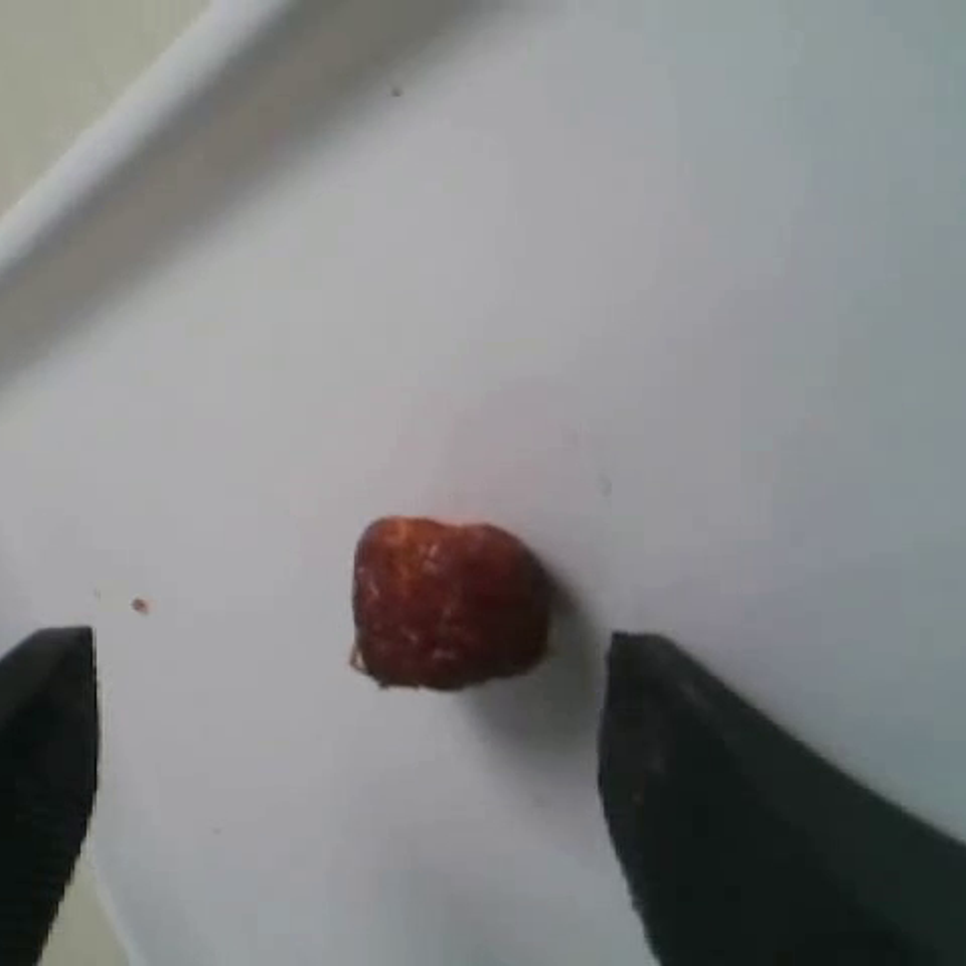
Q1. How far off is the white tray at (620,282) from the hand's fingertips in inches? Number only.
A1. 2.3

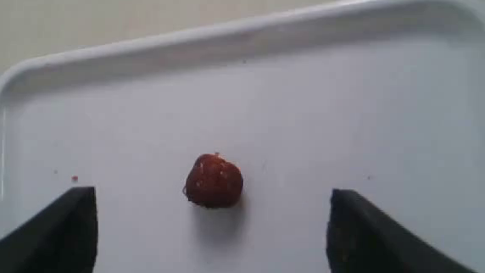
Q2. How far off is the white tray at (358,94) from the hand's fingertips in inches? Number only.
A2. 4.2

